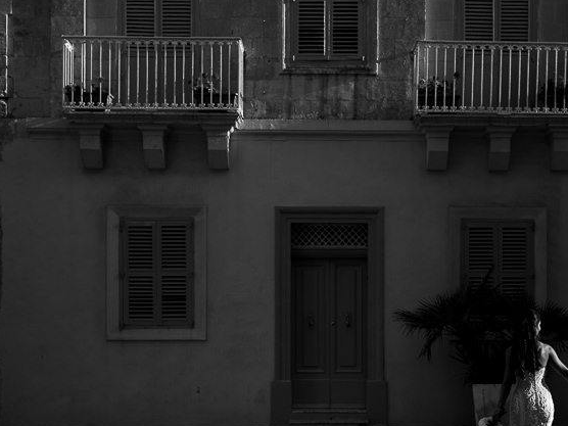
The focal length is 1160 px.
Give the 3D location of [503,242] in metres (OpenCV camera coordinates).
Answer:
(2.93, 0.39, 15.41)

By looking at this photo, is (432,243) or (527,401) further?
(432,243)

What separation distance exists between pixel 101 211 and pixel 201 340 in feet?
7.12

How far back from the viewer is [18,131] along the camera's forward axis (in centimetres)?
1556

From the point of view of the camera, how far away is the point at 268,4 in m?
15.6

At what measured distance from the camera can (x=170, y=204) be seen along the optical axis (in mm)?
15518

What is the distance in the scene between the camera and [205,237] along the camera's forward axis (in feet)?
50.6

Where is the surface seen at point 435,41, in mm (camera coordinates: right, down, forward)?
(1964, -2222, 15028)

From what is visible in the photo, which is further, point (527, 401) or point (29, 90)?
point (29, 90)

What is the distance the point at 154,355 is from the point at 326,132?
371 centimetres

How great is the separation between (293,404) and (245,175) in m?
3.13

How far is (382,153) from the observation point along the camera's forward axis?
608 inches

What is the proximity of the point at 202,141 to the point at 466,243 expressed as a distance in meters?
3.76

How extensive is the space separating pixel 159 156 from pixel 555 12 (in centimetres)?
564

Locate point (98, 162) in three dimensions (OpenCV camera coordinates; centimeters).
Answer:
(-243, -66, 1541)

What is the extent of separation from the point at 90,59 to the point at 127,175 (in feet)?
5.17

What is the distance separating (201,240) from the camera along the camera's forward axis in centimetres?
1541

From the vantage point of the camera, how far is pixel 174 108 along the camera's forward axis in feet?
49.0

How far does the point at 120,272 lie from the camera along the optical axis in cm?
1545

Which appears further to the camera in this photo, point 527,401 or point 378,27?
point 378,27

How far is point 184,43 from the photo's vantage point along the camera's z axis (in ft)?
49.6
